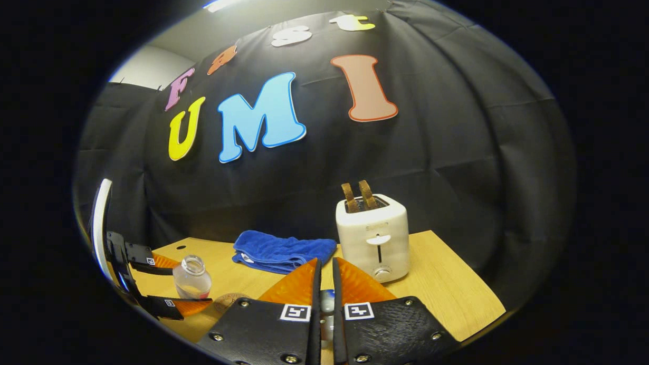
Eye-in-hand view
Which has more distance from the camera: the white toaster near (374, 239) or the folded blue cloth near (282, 252)?
the folded blue cloth
Determine whether point (362, 260) is positioned farther from the camera than point (356, 95). Reply YES or NO.
NO
If I'm looking through this camera, how far away is point (361, 106)?
roughly 46.1 cm
